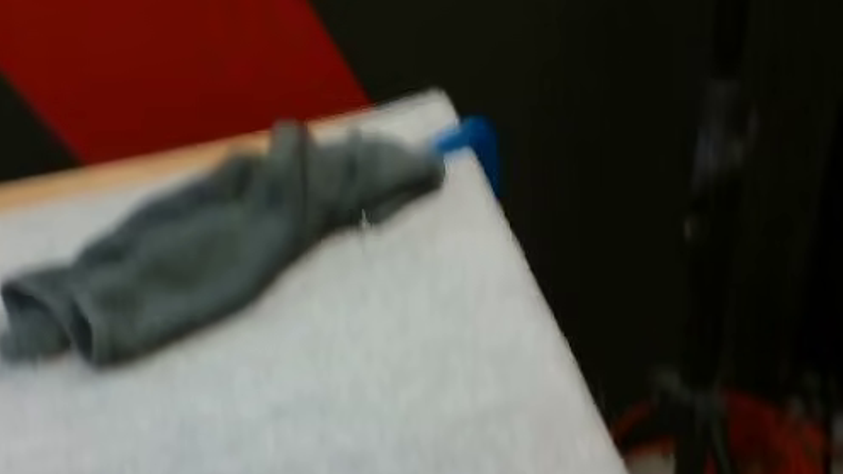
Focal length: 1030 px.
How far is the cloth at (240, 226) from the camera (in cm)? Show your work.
Physical size ≈ 26.6 cm
Opposite edges: (10, 359), (390, 141)
Apparent size = √((390 − 10)² + (359 − 141)²) = 438 px
Distance from the camera = focal length × physical size ÷ apparent size = 1030 × 26.6 ÷ 438 = 62.6 cm
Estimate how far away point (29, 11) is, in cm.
89.7
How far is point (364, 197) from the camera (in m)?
0.635
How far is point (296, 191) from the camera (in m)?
0.615
